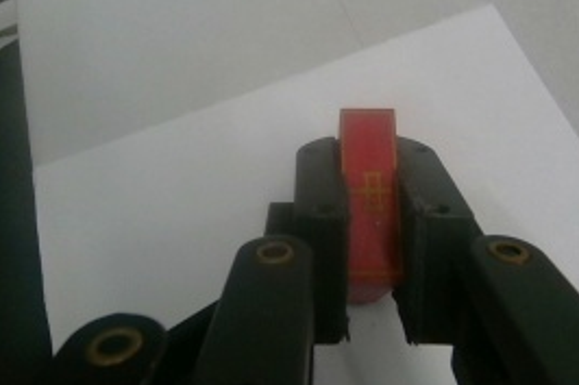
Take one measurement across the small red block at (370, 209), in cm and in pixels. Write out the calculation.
Physical size ≈ 3.7 cm
Opposite edges: (367, 109), (373, 298)
Apparent size = √((373 − 367)² + (298 − 109)²) = 189 px
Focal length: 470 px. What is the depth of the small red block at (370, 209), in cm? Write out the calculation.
Distance from the camera = focal length × physical size ÷ apparent size = 470 × 3.7 ÷ 189 = 9.2 cm
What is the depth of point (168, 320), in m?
0.120
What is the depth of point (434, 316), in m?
0.077
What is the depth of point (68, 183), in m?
0.138
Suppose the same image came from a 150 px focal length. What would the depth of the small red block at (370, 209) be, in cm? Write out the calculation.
Distance from the camera = focal length × physical size ÷ apparent size = 150 × 3.7 ÷ 189 = 2.9 cm
